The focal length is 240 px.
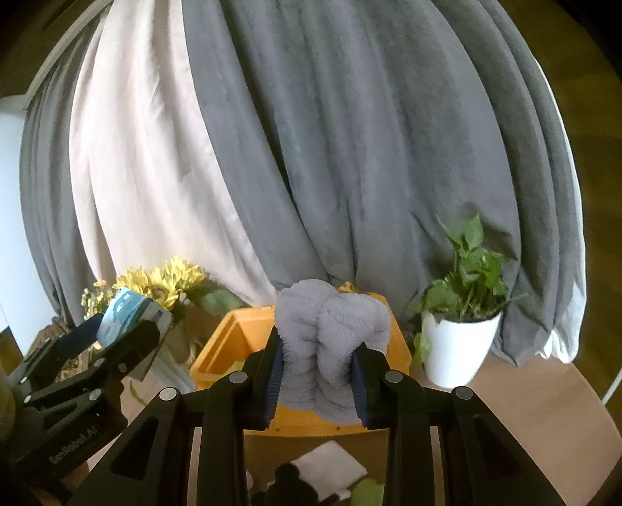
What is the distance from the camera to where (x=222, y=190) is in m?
0.466

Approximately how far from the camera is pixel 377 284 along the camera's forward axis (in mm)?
420

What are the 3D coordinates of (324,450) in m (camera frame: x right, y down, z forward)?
(0.015, 0.261, 0.271)

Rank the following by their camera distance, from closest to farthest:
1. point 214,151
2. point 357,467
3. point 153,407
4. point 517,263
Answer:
point 153,407
point 357,467
point 517,263
point 214,151

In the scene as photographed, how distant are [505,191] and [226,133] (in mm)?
488

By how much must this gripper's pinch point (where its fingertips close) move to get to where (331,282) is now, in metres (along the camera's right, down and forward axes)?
(0.034, -0.008, 0.344)

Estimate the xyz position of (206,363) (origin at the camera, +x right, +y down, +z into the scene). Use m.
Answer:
(-0.156, 0.139, 0.305)

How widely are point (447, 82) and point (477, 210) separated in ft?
0.709

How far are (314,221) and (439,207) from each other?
22.7 centimetres

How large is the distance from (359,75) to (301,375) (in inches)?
15.05

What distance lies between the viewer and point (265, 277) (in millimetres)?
542

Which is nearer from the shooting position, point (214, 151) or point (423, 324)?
point (423, 324)

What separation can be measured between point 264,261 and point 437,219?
0.371m

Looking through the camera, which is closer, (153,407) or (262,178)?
(153,407)

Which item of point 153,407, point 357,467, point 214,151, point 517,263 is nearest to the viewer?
point 153,407

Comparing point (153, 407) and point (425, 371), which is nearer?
point (153, 407)

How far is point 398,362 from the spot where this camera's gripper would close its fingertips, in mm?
173

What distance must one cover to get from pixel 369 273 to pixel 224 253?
280mm

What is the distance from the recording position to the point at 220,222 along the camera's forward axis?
0.458 meters

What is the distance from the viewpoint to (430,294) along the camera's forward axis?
0.274m

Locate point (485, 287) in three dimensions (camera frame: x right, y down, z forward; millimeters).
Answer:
(227, 25, 260)

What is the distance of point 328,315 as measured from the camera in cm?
10.6

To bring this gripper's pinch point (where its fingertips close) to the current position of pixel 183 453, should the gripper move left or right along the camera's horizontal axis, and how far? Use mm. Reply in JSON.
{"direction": "left", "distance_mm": 40}

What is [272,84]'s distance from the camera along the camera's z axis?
0.305m

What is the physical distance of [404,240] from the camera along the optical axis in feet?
1.239

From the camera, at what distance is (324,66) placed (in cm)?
31.1

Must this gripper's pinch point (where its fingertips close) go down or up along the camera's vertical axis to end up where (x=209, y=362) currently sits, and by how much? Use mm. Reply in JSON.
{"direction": "down", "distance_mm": 103}
